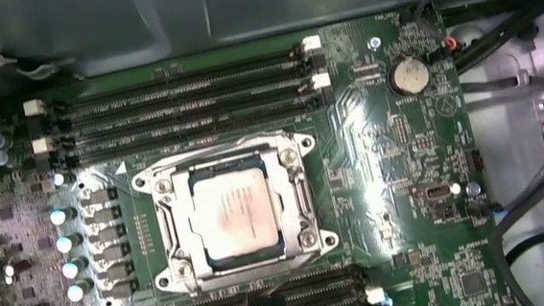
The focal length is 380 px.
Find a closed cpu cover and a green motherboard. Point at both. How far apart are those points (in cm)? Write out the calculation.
Closed cpu cover: pixel (296, 191), depth ≈ 20.7 cm
Green motherboard: pixel (392, 177), depth ≈ 21.5 cm
Difference in the image plane ≈ 5.6 cm
Depth difference = 21.5 - 20.7 = 0.8 cm
Straight-line distance = √(difference in the image plane² + depth difference²) = √(5.6² + 0.8²) = 5.7 cm
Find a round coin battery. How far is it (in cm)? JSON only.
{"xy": [410, 76], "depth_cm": 21.1}
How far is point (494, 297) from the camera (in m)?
0.215
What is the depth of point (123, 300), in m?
0.206
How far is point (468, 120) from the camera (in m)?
0.218
